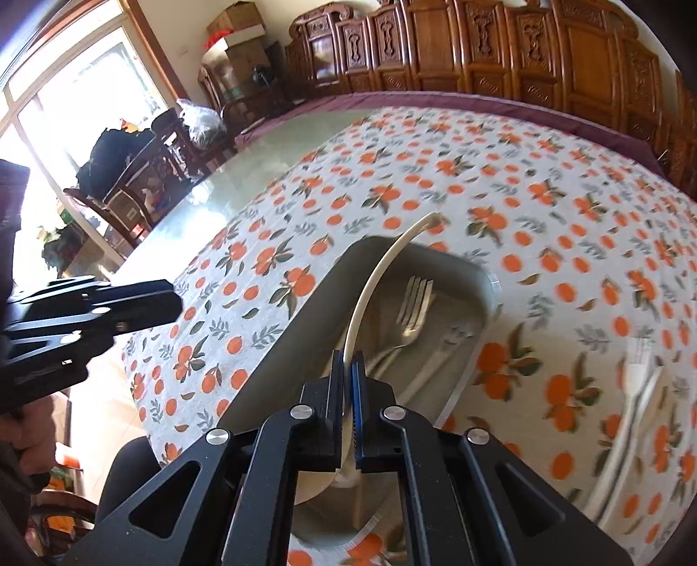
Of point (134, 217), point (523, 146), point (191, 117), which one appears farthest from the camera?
point (191, 117)

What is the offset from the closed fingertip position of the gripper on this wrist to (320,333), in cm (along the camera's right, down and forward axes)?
(-2.3, -0.5, 8.4)

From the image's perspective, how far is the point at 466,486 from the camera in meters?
0.055

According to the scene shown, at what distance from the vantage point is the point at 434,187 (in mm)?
312

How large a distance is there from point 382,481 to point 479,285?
0.507 feet

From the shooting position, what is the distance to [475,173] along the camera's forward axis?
1.012ft

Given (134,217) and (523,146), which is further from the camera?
(134,217)

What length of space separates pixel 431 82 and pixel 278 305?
1251 millimetres

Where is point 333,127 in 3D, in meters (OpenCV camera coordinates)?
(-0.032, -0.399, 0.557)

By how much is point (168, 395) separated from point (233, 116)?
163.9 centimetres

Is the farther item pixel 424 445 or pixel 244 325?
pixel 244 325

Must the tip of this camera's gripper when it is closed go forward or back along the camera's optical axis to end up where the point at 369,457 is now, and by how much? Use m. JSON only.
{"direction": "back", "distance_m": 0.064}

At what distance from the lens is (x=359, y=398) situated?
88mm

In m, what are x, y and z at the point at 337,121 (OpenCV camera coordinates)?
(-0.025, -0.436, 0.580)

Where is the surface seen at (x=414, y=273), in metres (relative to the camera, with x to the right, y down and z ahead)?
(0.056, -0.017, 0.217)

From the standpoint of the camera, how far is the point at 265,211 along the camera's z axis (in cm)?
40.0

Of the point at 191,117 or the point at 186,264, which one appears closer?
the point at 186,264

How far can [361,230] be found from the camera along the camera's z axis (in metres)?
0.302

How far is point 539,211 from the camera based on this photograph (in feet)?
0.788

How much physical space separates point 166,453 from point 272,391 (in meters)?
0.171

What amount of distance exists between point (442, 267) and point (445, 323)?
0.152 ft

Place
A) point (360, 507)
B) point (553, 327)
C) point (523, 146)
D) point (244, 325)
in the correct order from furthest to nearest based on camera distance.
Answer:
1. point (523, 146)
2. point (244, 325)
3. point (553, 327)
4. point (360, 507)

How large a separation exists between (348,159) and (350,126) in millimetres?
184

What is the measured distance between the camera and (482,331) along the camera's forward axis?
0.189m

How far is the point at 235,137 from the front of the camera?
132.7 cm

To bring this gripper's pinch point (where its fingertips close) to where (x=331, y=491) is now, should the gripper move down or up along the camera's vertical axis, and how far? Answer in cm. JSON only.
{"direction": "down", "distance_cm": 10.6}

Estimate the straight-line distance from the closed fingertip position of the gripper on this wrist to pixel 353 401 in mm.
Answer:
40
